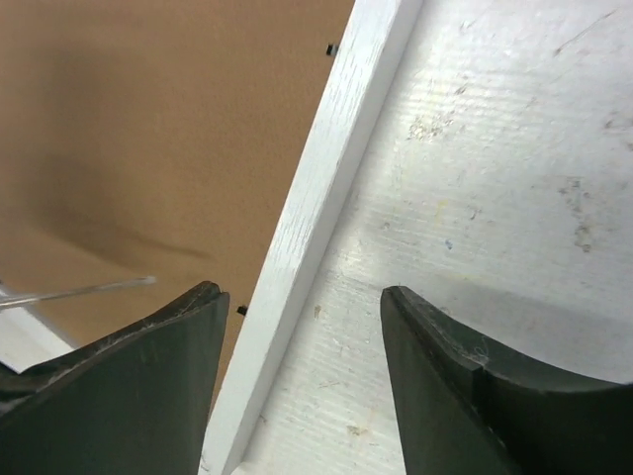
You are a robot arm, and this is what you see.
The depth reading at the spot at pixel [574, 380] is 6.7 centimeters.
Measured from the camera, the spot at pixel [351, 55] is 16.8 centimeters away.
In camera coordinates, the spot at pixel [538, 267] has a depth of 17.4 centimeters.
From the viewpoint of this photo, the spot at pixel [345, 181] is 19.4 centimeters away.
